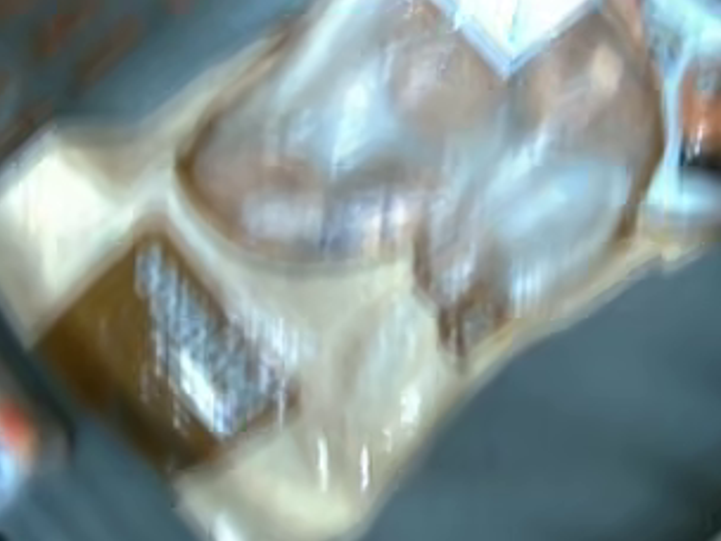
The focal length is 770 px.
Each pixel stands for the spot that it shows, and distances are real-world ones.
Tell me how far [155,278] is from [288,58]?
80 millimetres

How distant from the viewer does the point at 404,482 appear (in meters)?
0.246

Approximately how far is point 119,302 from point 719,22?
0.193 meters

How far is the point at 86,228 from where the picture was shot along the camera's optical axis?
0.748ft

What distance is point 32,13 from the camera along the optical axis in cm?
20.2

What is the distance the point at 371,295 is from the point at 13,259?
0.372 feet

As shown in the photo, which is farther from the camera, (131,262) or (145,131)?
(145,131)

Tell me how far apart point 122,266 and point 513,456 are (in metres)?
0.134

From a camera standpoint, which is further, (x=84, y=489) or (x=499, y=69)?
(x=84, y=489)

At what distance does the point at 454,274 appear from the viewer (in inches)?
8.85

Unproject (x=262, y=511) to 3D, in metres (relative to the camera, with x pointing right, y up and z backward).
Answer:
(-0.031, -0.076, -0.241)

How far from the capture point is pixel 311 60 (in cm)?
23.8

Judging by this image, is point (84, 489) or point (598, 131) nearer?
point (598, 131)

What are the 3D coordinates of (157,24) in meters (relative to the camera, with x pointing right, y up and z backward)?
(-0.063, 0.076, -0.241)

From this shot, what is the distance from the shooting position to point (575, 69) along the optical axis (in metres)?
0.225

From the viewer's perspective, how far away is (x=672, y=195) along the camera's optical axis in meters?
0.225

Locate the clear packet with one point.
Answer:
(361,219)

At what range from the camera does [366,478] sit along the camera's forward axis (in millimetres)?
236
